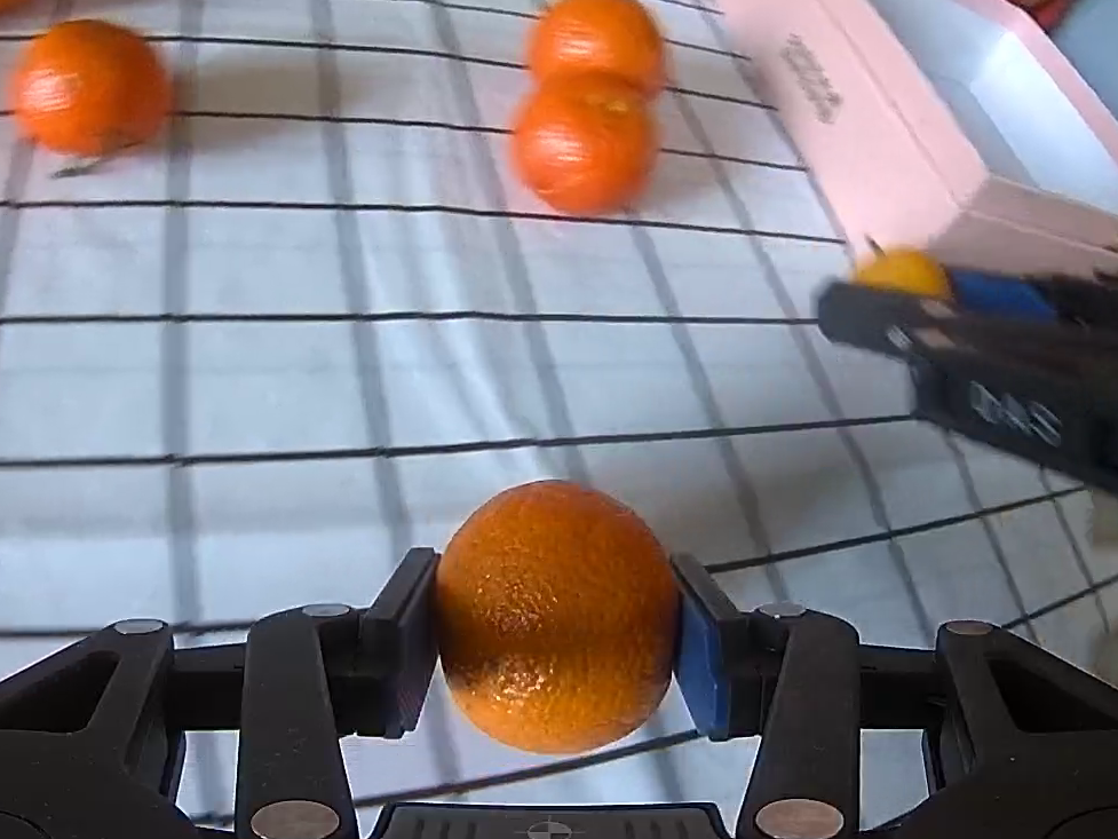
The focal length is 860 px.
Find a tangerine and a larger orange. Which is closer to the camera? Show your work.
Tangerine: pixel (603, 31), depth: about 26.0 cm
Larger orange: pixel (553, 584), depth: about 11.7 cm
Depths: 11.7 < 26.0
Answer: larger orange
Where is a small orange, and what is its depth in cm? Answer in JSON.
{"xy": [88, 88], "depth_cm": 18.6}
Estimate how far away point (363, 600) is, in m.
0.173
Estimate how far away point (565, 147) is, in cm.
24.3
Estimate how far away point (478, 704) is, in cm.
11.9
